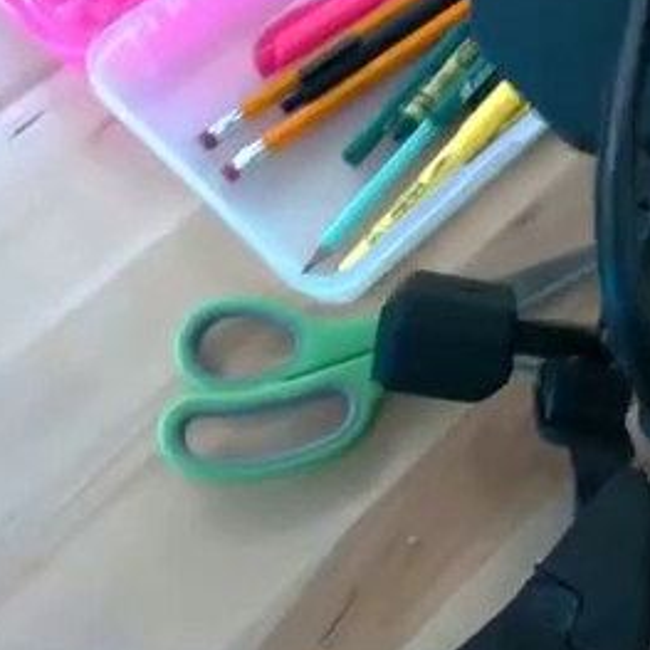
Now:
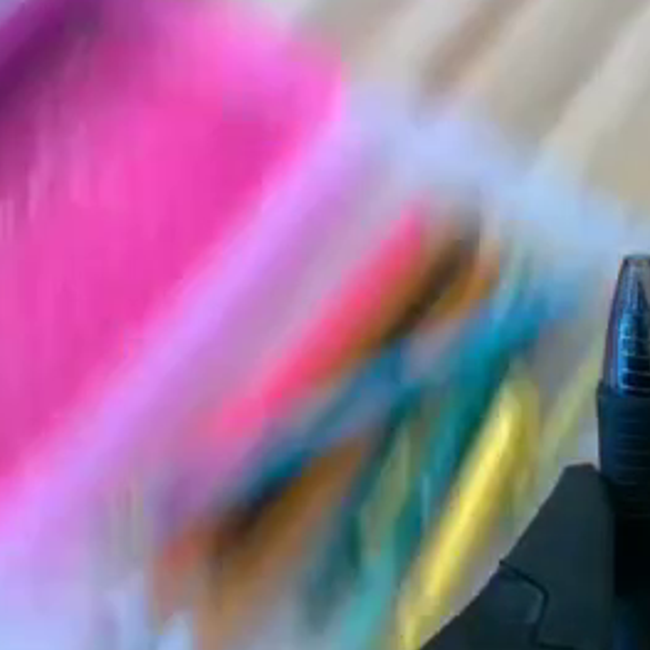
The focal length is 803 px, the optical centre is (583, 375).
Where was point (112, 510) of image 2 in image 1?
[224, 56]
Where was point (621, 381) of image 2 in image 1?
moved
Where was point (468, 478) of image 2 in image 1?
[500, 93]
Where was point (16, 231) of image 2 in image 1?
out of view
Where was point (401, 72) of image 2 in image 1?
out of view
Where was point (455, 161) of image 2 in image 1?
out of view
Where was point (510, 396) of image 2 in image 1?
hidden
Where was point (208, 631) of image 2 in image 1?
[279, 152]
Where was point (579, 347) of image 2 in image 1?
hidden
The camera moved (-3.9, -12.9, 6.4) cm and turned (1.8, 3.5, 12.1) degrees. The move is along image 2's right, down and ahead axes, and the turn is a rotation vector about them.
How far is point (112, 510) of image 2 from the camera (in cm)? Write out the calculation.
In image 1: (224, 56)
Lens distortion: small
Without the rotation = (224, 56) rotated by (-1.8, -3.5, -12.1) degrees = (110, 164)
Shift in y = 164 − 510 = -346 px
Pixels from centre = 164 − 375 = -211 px
Depth = (focal length × move down − pixels from centre × move ahead) ÷ shift = (803 × (-12.9) − (-211) × 6.4) ÷ (-346) = (-10358.7 − (-1350.4)) ÷ (-346) = -9008.3 ÷ (-346) = 26.0 cm
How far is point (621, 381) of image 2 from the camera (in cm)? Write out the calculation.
In image 1: it moved, so can't triangulate
Estimated depth ≈ 9.6 cm
